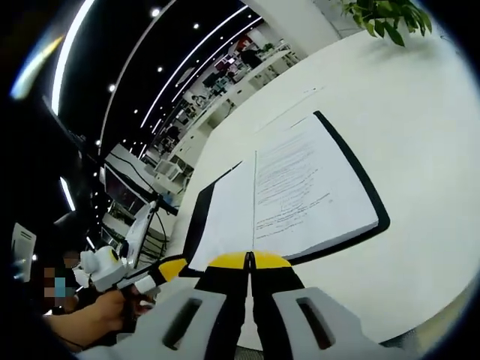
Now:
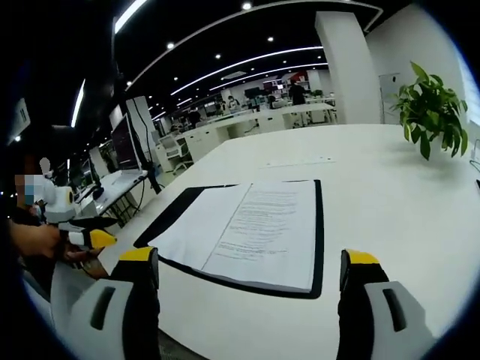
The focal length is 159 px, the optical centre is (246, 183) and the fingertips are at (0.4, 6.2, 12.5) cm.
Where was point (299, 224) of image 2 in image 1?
[325, 159]
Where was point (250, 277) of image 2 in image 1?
[308, 242]
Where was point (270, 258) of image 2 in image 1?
[316, 210]
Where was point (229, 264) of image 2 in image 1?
[277, 241]
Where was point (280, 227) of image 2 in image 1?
[308, 173]
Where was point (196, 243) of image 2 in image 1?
[233, 238]
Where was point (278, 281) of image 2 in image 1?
[340, 230]
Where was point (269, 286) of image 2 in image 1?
[333, 241]
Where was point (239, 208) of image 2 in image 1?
[256, 179]
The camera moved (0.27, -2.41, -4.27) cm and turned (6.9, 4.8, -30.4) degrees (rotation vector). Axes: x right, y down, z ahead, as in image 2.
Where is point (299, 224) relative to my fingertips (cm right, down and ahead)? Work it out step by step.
Match in image 1: (325, 159)
Lens distortion: small
With the camera's turn undone = (325, 159) rotated by (-6.9, -4.8, 30.4) degrees = (306, 216)
Shift in y = 216 − 224 = -8 px, too small to triangulate
Estimated depth ≈ 28.2 cm
Right of the camera ≈ 10.1 cm
Down from the camera ≈ 7.7 cm
From the fingertips = (right, down, depth) − fingertips = (10.1, 7.7, 28.2) − (0.4, 6.2, 12.5) = (9.7, 1.5, 15.7) cm
Would the fingertips close on that exact spot? no
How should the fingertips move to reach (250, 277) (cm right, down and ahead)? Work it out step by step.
Match in image 1: (308, 242)
Lens distortion: too large to triangulate
Estimated depth ≈ 21.3 cm
Right of the camera ≈ 0.7 cm
Down from the camera ≈ 14.3 cm
From the fingertips = (right, down, depth) − fingertips = (0.7, 14.3, 21.3) − (0.4, 6.2, 12.5) = (0.3, 8.1, 8.8) cm
Would the fingertips close on that exact spot? no
